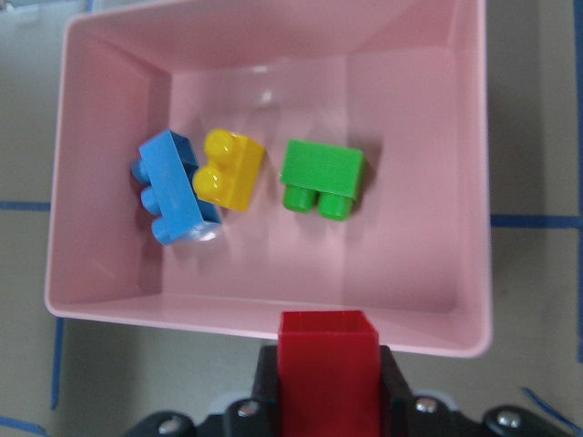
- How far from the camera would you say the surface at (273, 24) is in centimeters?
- 33.5 cm
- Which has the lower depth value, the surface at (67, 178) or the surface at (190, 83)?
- the surface at (67, 178)
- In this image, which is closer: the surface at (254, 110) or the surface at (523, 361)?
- the surface at (523, 361)
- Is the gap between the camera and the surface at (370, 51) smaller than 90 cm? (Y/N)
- Y
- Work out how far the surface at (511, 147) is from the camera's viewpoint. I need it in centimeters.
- 33.7 cm
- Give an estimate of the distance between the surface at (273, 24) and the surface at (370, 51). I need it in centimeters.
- 9.0 cm
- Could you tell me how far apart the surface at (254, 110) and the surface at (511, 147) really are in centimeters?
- 22.6 cm
